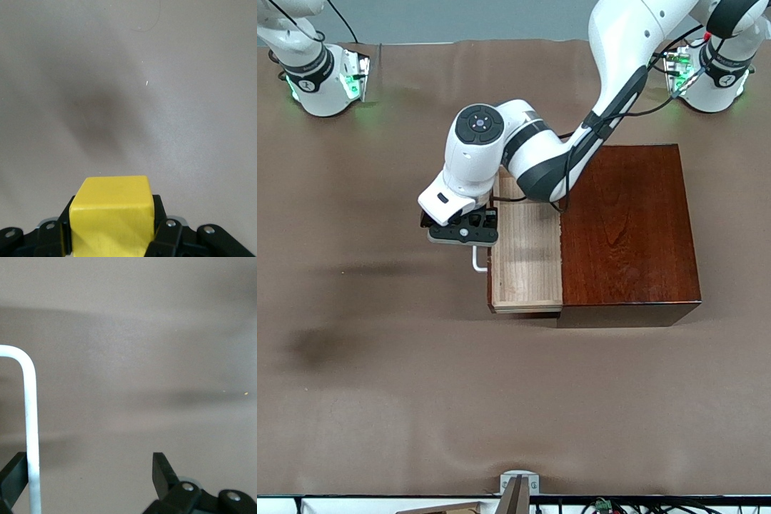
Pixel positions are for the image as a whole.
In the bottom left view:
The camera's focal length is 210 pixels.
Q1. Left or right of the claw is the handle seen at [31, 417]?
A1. Left.

